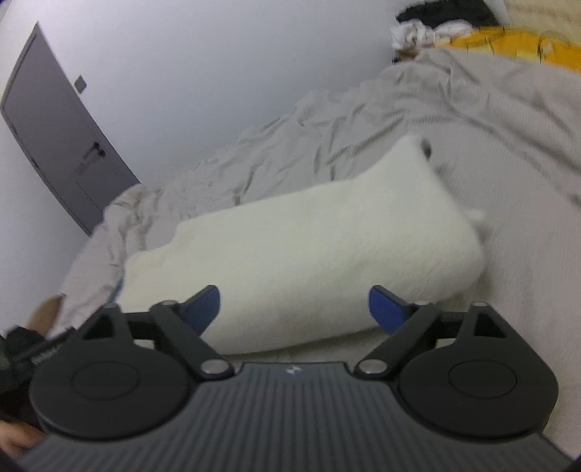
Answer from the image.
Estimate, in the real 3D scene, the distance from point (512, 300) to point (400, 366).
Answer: 7.4 in
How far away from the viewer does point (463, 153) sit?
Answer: 12.5 in
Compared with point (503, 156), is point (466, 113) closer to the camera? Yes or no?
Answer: no
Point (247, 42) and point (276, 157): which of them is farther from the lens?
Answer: point (247, 42)
